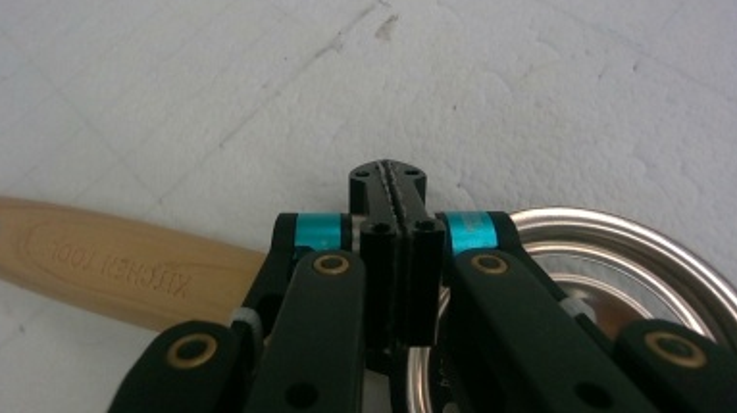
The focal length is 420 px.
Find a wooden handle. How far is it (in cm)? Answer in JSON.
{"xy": [147, 273], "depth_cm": 10.1}
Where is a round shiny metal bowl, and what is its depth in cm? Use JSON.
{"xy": [616, 264], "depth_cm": 8.9}
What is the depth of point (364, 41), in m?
0.133
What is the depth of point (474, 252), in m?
0.072
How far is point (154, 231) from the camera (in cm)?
10.7
